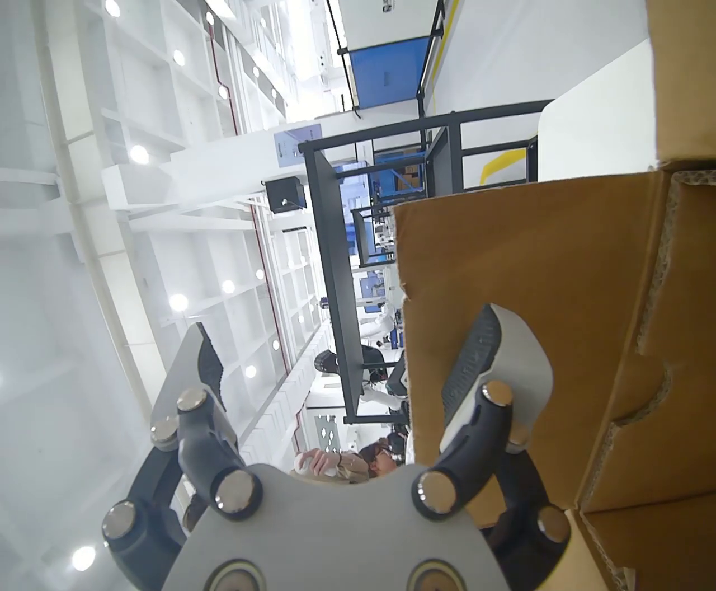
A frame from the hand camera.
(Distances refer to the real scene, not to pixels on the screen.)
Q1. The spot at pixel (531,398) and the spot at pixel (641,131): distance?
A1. It's about 36.4 centimeters.

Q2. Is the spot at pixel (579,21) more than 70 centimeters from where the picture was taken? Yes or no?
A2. yes

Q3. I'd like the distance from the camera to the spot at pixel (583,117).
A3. 32.7 centimeters from the camera.

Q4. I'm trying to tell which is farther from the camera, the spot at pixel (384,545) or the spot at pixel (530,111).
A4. The spot at pixel (530,111), I'd say.

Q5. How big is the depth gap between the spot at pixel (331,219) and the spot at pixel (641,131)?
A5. My estimate is 51.9 centimeters.

